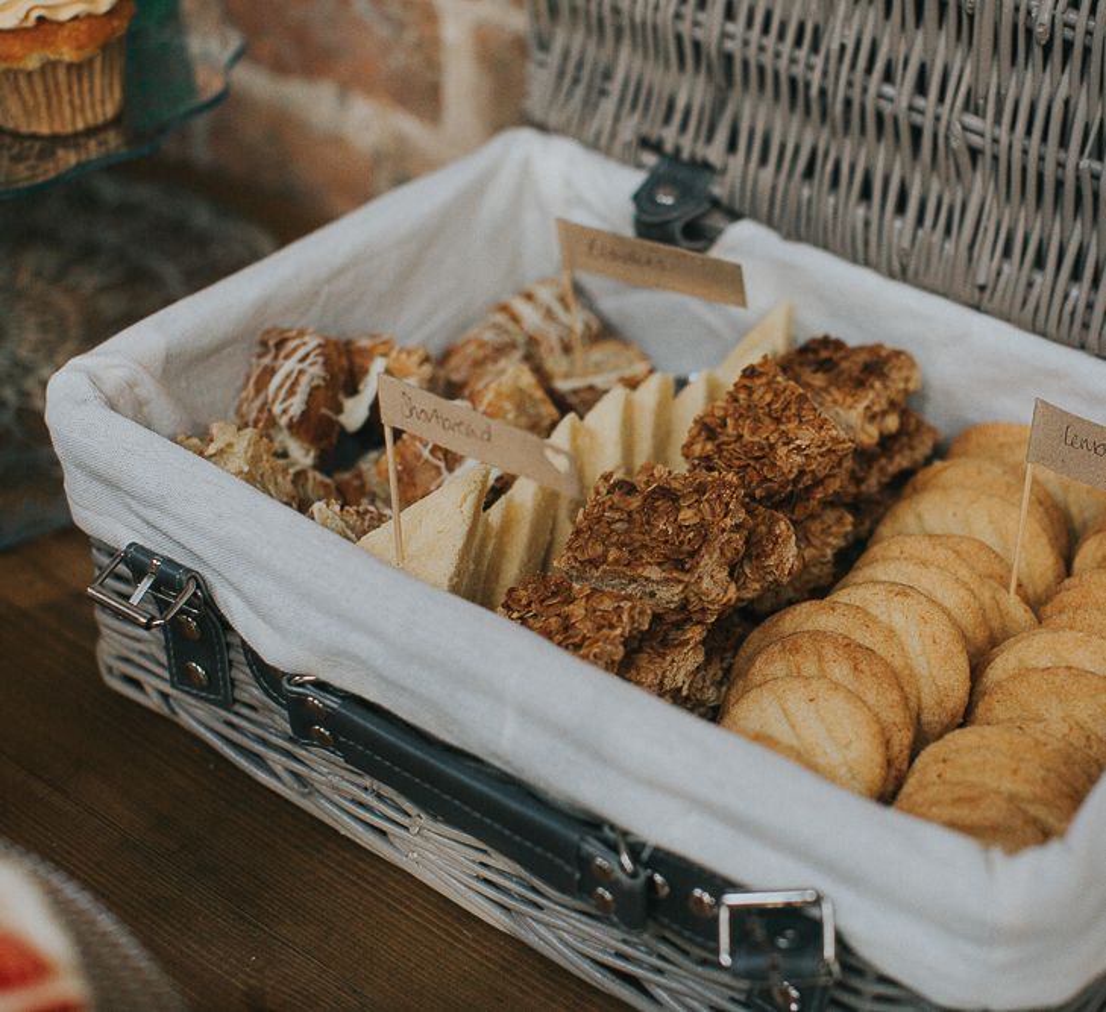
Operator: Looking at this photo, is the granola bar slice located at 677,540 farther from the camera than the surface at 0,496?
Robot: nope
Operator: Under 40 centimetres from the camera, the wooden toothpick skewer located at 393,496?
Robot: nope
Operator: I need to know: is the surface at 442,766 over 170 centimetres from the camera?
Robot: nope
